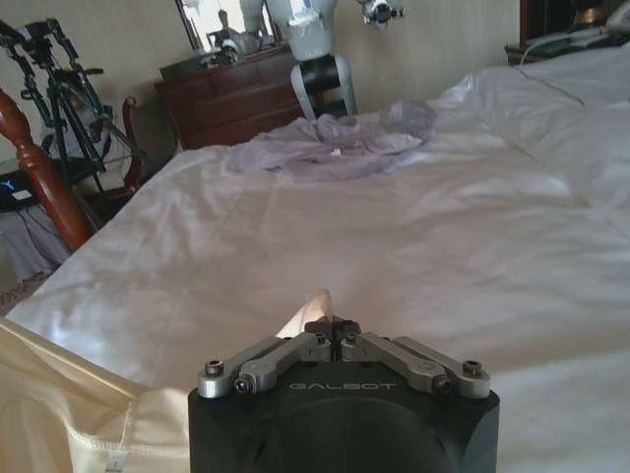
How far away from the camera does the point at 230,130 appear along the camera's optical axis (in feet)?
9.600

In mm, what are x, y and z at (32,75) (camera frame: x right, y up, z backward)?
(-1277, 753, -1756)

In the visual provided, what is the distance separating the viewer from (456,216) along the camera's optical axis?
61.0 centimetres

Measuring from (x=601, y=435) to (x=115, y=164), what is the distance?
314.9 cm

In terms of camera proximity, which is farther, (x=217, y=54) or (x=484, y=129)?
(x=217, y=54)

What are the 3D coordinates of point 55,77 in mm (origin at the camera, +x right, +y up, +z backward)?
(-1139, 722, -1704)

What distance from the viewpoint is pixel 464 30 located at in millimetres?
2952

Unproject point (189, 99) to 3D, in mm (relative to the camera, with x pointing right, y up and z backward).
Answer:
(-887, 1024, -2805)

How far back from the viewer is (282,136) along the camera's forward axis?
1.157m

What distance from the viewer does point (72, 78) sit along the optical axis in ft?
5.805

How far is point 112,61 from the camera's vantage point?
3.144 m

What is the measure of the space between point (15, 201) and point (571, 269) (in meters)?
2.897

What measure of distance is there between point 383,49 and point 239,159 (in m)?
2.399

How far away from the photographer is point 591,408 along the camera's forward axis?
0.309 metres

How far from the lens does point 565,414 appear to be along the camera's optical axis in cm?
30.9

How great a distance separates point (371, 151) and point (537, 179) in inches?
14.59

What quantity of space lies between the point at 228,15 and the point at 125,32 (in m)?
0.855

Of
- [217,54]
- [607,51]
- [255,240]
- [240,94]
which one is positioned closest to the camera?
[255,240]

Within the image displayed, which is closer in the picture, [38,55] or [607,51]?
[607,51]

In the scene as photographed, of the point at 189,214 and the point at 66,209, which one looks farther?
the point at 66,209

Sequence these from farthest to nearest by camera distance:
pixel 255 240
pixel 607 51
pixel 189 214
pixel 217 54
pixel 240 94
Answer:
pixel 240 94
pixel 217 54
pixel 607 51
pixel 189 214
pixel 255 240

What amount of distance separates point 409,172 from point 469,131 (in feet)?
0.804

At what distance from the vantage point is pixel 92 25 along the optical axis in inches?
119.09
